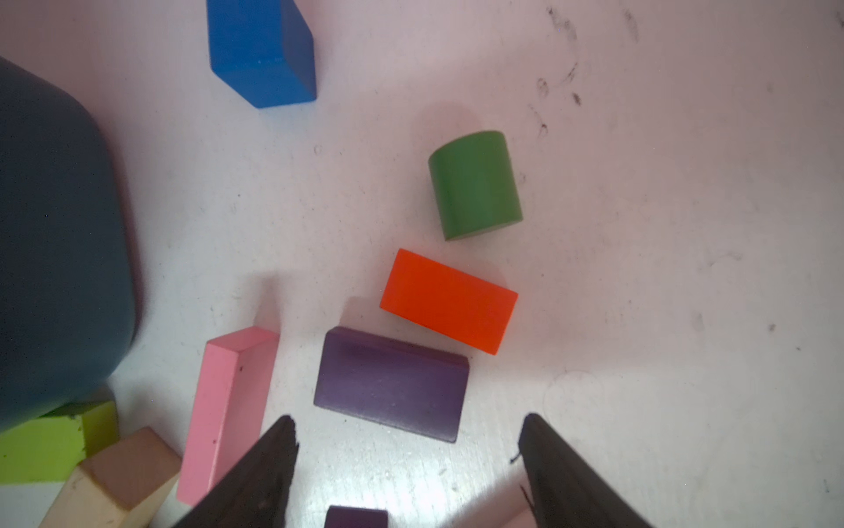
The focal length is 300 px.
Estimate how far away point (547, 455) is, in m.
0.079
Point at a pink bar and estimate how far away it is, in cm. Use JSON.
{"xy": [238, 360], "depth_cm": 11.7}
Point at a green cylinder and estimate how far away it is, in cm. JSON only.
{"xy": [470, 166], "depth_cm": 10.3}
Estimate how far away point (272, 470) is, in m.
0.078
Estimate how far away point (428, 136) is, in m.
0.133
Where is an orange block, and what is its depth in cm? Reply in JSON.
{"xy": [458, 305], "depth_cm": 12.0}
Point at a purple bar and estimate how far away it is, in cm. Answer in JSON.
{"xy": [397, 383], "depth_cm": 12.4}
